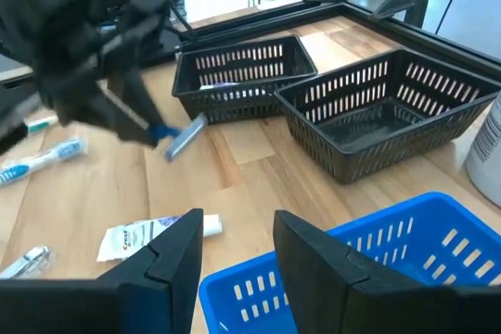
Query: For a straight-on approach to the silver nail clipper at <29, 264>, what lateral and vertical repositioning does the gripper need first?
Result: Move 17cm left and 11cm down.
Query: how far left or right do the fingers have to go to be in line with the blue plastic basket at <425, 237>
Result: Just about 12cm right.
Query: Quick one: in the hand's frame, is the blue plastic basket up or down from the tool line, and how far?
Result: That's 5cm down, gripper frame.
